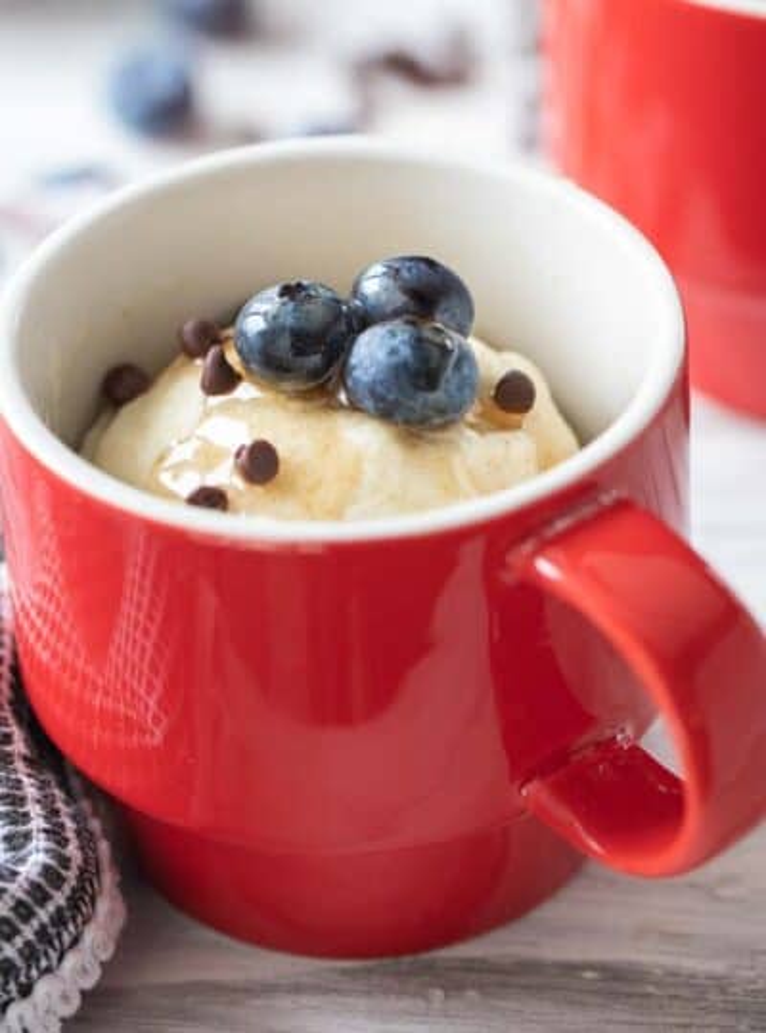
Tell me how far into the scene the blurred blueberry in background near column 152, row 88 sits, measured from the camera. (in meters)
0.58 meters
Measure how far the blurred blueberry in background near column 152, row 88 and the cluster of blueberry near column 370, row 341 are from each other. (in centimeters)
21 centimeters
